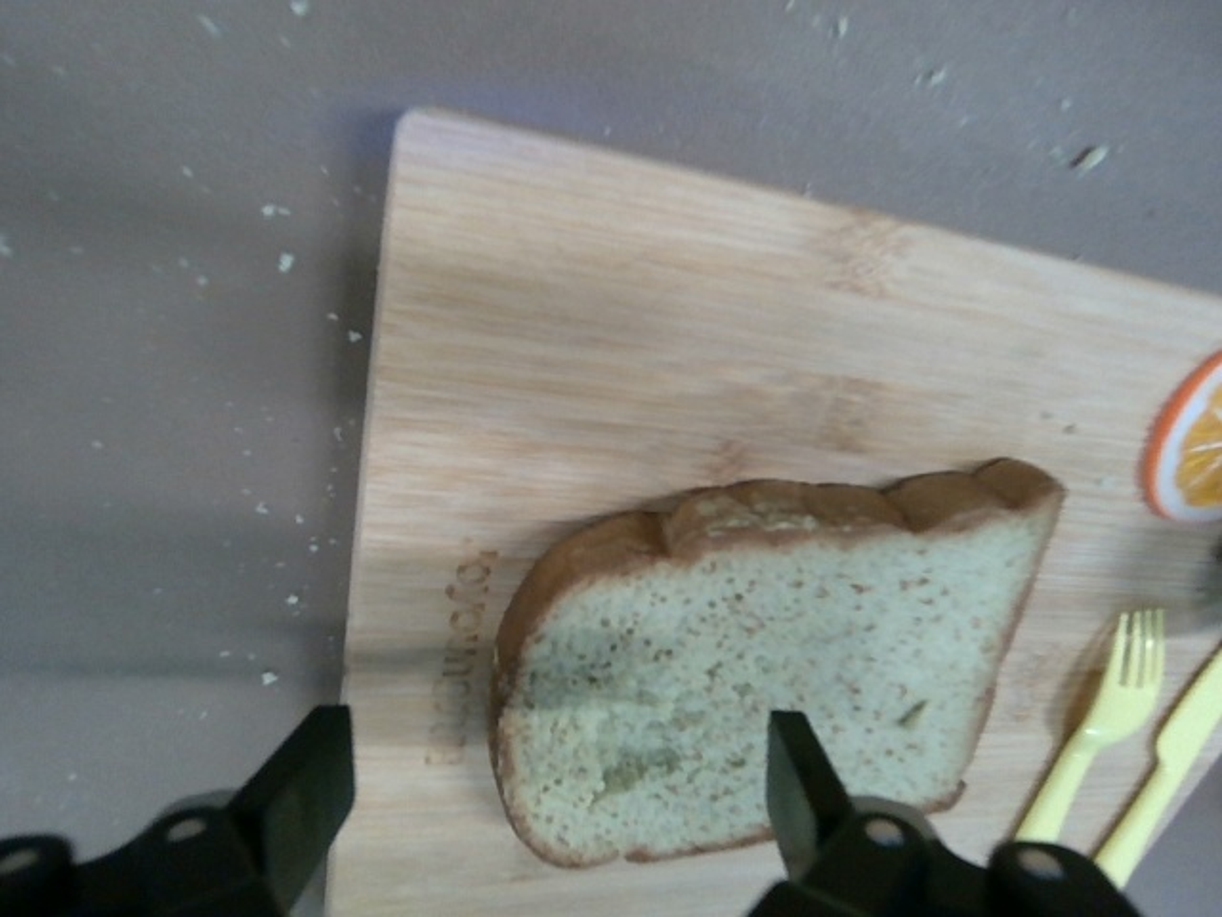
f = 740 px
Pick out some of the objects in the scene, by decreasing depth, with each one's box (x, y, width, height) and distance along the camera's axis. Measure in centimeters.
- yellow knife: [1096, 650, 126, 238], 26.7 cm
- yellow fork: [1016, 609, 149, 233], 23.3 cm
- bread slice: [491, 458, 573, 409], 17.4 cm
- wooden cutting board: [332, 111, 890, 806], 15.2 cm

